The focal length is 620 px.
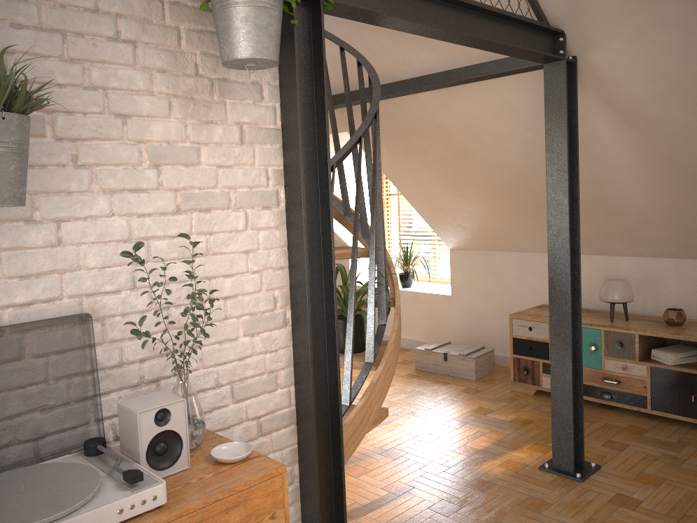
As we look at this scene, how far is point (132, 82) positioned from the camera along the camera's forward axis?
1776mm

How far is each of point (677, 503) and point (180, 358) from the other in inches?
108

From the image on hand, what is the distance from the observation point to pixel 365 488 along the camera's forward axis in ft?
11.7

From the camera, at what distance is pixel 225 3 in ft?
5.71

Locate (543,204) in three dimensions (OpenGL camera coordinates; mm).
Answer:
(1516, 447, -4802)

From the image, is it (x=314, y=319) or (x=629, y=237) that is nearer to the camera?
(x=314, y=319)

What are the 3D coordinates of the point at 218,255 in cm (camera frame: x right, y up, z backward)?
(-42, 2, -201)

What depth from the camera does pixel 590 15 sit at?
3164 millimetres

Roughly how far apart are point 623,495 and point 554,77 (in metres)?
2.29

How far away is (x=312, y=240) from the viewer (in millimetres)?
2225

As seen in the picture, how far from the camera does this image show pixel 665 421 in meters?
4.34

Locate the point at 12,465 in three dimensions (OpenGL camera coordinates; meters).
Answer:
(-0.84, -0.51, -1.58)

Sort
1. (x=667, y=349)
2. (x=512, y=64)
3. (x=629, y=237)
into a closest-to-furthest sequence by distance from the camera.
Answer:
(x=512, y=64), (x=667, y=349), (x=629, y=237)

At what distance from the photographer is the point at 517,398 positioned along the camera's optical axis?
496 centimetres

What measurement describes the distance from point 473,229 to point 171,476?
4398 mm

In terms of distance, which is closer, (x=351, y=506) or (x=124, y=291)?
(x=124, y=291)

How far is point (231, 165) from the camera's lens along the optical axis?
2.02 meters

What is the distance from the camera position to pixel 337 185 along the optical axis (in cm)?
706

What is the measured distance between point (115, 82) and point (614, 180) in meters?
3.49

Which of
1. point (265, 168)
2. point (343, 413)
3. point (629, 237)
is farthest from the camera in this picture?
point (629, 237)

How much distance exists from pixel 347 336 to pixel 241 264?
0.81 meters

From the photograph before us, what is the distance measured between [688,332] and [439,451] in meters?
1.90

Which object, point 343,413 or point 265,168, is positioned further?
point 343,413
